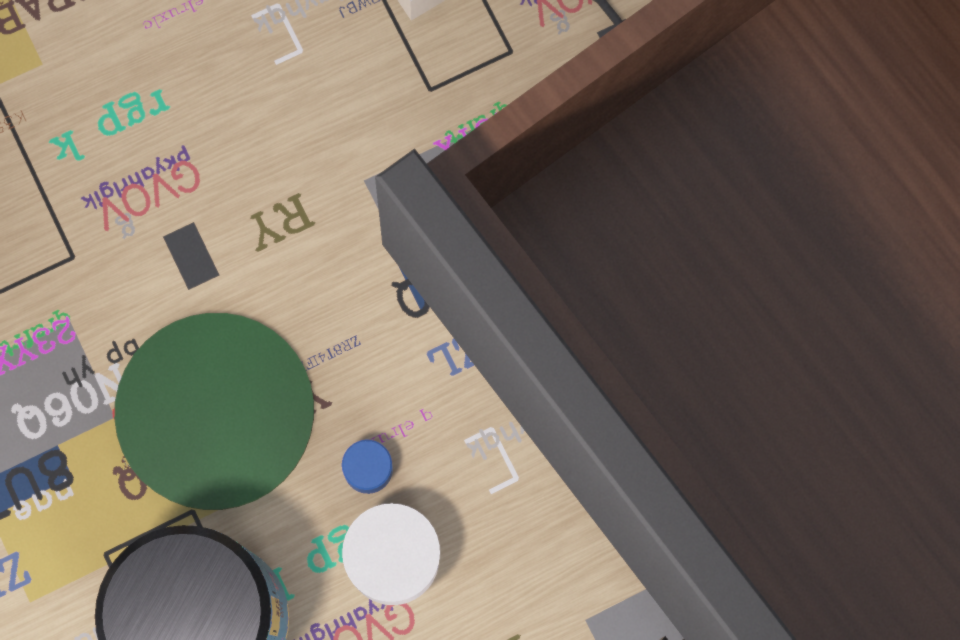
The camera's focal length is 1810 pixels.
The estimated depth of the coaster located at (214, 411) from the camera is 88.0 centimetres.
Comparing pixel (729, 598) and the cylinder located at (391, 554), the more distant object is the cylinder located at (391, 554).
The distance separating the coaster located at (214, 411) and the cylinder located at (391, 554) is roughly 12.0 centimetres.
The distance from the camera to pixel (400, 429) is 88.5 centimetres.
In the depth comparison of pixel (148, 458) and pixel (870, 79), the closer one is pixel (870, 79).
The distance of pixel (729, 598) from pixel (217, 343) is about 50.6 centimetres.
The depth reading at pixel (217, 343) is 88.7 centimetres.
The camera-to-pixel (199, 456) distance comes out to 87.6 centimetres.
